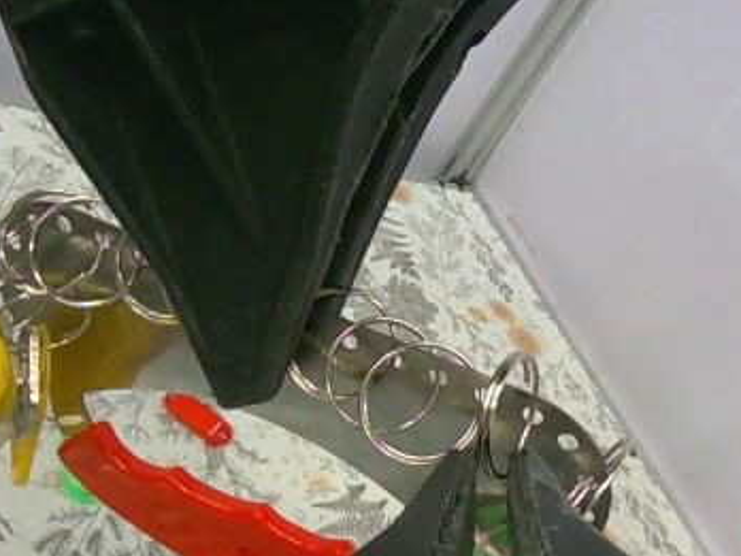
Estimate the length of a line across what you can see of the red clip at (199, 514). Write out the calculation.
Real size ≈ 1.7 cm
Endpoints: (181, 552), (212, 489)
Size in the image = sqrt((212 - 181)^2 + (552 - 489)^2) = 70 px
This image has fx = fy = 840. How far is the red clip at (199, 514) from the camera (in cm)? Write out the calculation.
Depth = focal length * real size / size in the image = 840 * 1.7 / 70 = 20.4 cm
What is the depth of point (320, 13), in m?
0.132
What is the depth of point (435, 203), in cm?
91.4
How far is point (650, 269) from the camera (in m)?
0.840
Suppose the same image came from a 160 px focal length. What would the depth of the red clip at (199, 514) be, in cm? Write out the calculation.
Depth = focal length * real size / size in the image = 160 * 1.7 / 70 = 3.9 cm
